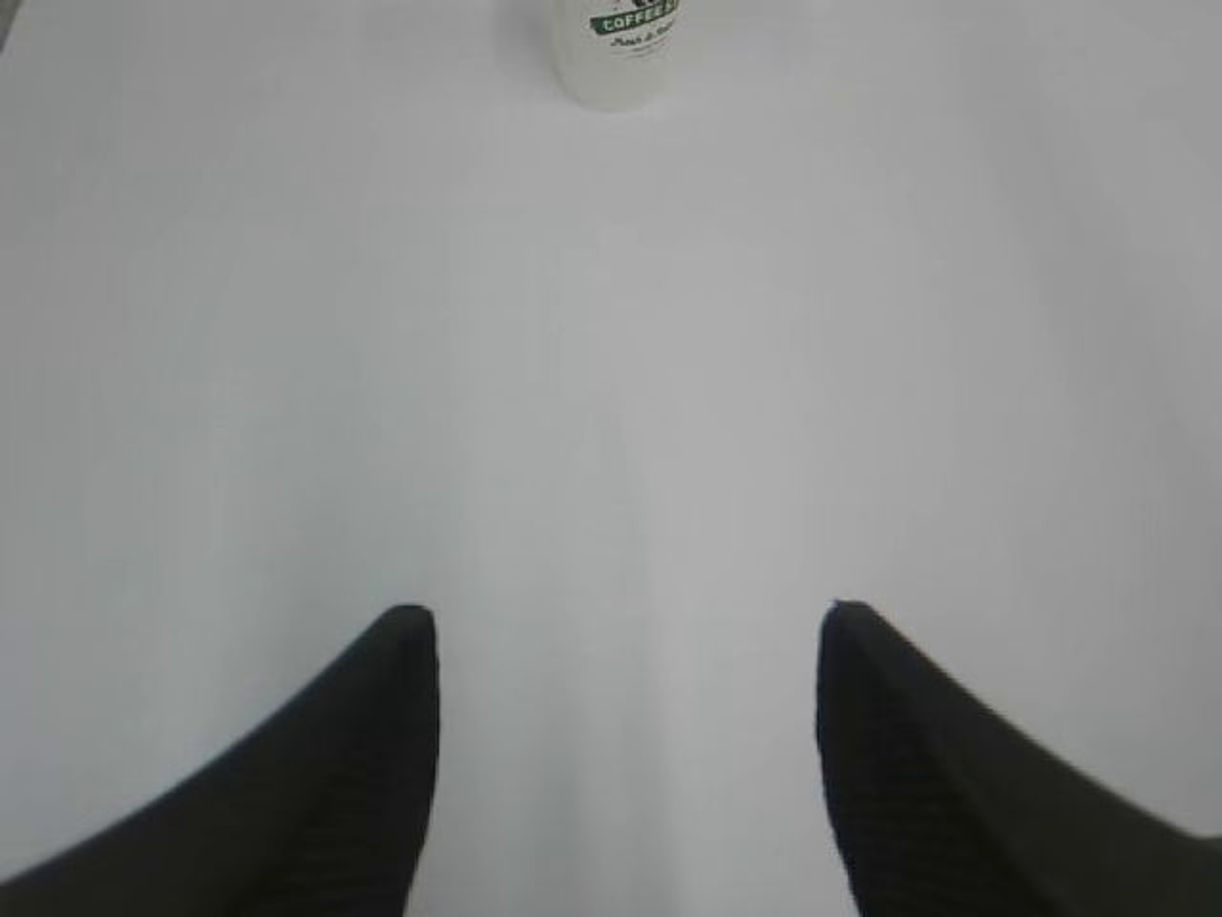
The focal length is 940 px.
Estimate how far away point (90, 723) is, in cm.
33.1
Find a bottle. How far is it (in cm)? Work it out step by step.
Position in the image: (613, 42)
Edges: (556, 55), (667, 55)
Size in pixels = 667 - 556 = 111 px
Actual size ≈ 5.6 cm
Distance = focal length · actual size / size in pixels = 940 · 5.6 / 111 = 47.4 cm
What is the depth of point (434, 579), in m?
0.358
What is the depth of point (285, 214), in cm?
45.7
